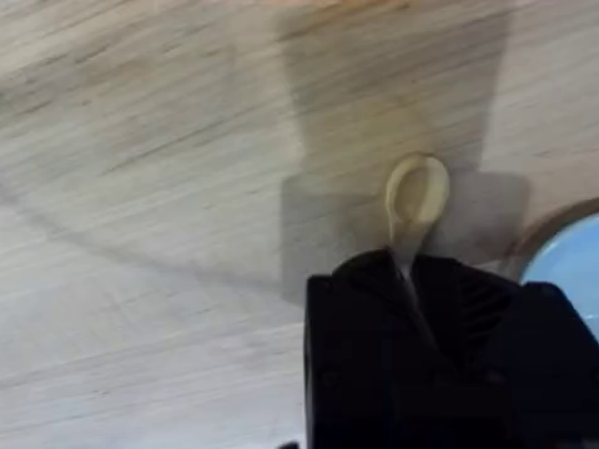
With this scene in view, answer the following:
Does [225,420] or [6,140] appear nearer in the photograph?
[6,140]

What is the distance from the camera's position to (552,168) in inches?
7.39

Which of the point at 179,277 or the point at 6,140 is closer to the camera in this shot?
the point at 6,140

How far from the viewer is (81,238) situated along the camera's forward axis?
20.2 centimetres

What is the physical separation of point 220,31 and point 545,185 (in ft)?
0.473

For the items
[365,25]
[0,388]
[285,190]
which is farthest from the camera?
[0,388]

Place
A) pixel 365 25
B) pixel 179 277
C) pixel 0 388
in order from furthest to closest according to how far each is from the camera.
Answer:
pixel 0 388 → pixel 179 277 → pixel 365 25

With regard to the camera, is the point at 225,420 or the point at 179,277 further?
the point at 225,420

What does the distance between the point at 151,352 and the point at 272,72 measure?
0.506ft

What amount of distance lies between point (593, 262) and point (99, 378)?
253 millimetres

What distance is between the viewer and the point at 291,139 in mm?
180

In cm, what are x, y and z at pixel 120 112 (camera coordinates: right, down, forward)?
(-6.9, -4.3, 17.5)

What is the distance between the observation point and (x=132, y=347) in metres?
0.233

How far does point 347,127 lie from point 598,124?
98mm

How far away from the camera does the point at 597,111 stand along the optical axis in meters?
0.176

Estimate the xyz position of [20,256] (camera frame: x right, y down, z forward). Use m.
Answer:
(-0.127, 0.014, 0.206)

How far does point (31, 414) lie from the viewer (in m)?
0.257

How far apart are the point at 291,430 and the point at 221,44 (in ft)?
0.698

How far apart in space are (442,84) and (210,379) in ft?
0.608

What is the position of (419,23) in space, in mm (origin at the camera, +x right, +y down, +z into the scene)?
(42, -71, 160)

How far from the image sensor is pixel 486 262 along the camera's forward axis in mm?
210

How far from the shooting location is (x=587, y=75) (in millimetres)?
170

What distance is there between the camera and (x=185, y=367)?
0.240 m
